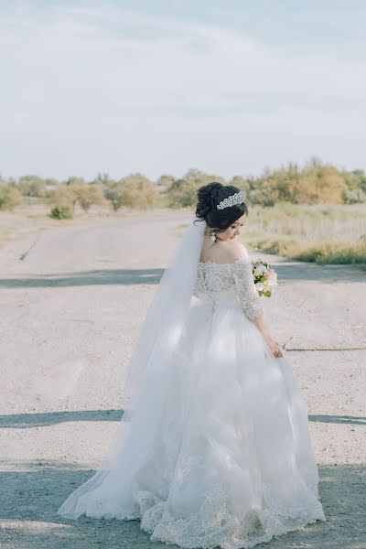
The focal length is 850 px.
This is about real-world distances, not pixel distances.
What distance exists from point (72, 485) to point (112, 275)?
1432cm

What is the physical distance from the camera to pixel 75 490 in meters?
5.43

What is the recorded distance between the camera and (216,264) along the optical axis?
17.1ft

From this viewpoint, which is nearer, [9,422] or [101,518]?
[101,518]

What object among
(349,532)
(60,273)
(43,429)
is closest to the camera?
(349,532)

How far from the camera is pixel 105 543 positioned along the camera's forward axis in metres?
4.71

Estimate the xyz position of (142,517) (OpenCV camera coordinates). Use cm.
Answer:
(-24, 143, 498)

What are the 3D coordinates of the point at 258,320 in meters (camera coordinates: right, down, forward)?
(0.47, 0.29, 5.25)

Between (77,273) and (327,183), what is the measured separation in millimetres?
47516

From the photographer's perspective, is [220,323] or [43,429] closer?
[220,323]

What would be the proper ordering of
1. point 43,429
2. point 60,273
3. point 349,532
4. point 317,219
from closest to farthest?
point 349,532 < point 43,429 < point 60,273 < point 317,219

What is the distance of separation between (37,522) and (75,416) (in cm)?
248

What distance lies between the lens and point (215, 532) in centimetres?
464

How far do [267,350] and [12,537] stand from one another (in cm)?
187

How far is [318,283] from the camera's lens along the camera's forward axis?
59.0ft

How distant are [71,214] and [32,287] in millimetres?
47459

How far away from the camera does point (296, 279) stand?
18.7 meters

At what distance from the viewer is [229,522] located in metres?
4.68

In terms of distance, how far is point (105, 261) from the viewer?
79.1 feet

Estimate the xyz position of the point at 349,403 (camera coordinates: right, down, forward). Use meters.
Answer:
(1.53, 1.19, 7.77)

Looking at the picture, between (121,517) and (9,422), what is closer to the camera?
(121,517)

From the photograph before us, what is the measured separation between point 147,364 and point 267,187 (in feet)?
203

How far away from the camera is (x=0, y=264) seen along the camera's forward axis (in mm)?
24203
